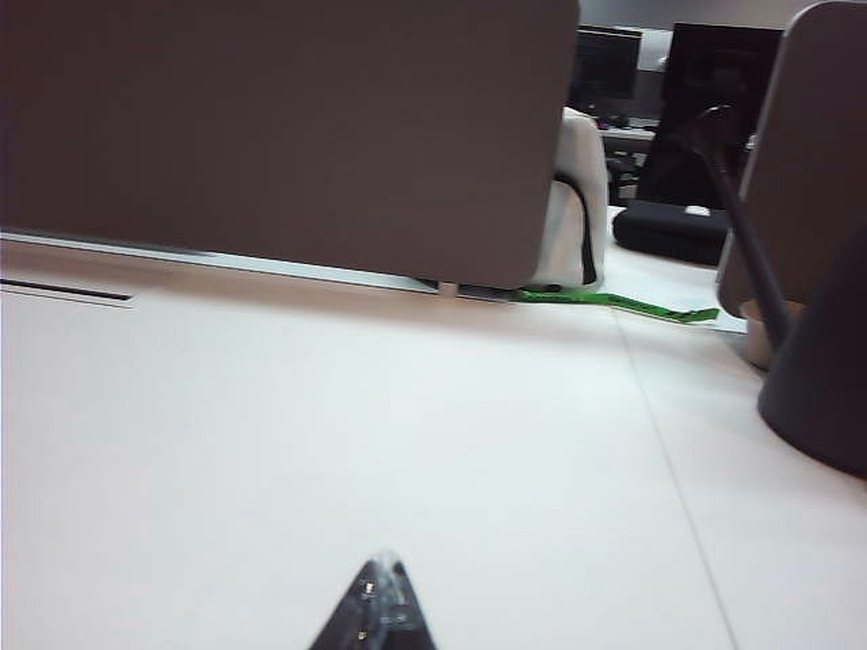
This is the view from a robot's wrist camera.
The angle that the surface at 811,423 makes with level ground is 85 deg.
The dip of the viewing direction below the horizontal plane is 23 deg.
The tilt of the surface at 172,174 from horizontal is 89 deg.
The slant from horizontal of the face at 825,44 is 89 deg.
